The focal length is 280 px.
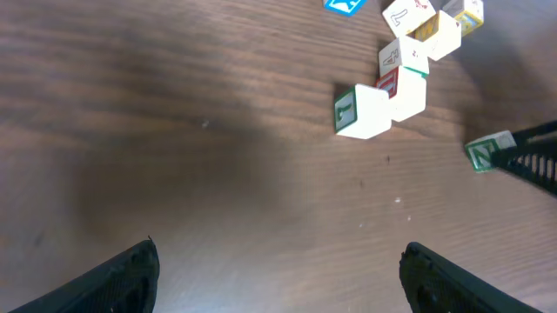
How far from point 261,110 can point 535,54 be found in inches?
17.57

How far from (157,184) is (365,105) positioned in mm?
148

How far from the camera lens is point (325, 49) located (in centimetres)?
24.2

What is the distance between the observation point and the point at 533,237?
0.300 metres

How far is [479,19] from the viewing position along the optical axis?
0.303m

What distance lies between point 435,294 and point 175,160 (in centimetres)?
14.6

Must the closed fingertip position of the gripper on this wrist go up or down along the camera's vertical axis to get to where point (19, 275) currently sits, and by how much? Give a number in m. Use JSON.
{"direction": "down", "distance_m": 0.021}

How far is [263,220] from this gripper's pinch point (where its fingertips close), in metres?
0.090

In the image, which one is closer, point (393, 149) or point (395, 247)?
point (395, 247)

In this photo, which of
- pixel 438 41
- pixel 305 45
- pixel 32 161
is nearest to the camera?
pixel 32 161

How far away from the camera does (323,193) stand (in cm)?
20.7

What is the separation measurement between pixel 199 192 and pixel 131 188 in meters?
0.037

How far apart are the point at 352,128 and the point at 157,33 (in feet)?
0.493

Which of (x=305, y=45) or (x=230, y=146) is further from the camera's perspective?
(x=305, y=45)

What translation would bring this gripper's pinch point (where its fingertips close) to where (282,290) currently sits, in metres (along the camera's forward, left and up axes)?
(0.083, -0.002, -0.051)

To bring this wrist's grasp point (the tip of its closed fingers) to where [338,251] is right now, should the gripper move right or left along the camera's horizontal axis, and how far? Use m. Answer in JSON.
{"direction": "right", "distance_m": 0.043}

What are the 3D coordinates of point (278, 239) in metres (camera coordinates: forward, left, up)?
(0.186, 0.002, -0.054)

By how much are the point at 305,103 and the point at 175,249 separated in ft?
0.449

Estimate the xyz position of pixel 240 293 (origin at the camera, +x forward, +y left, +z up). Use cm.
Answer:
(16.8, 2.4, -8.2)

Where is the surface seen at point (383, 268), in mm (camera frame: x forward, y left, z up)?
(213, -78, -84)

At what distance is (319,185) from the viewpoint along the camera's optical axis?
208 mm

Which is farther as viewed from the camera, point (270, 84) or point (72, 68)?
point (270, 84)

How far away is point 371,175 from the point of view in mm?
229

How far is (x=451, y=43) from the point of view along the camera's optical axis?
27.4cm

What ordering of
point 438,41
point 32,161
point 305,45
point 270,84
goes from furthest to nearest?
1. point 438,41
2. point 305,45
3. point 270,84
4. point 32,161

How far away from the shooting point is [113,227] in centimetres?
15.0

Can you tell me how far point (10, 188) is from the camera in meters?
0.137
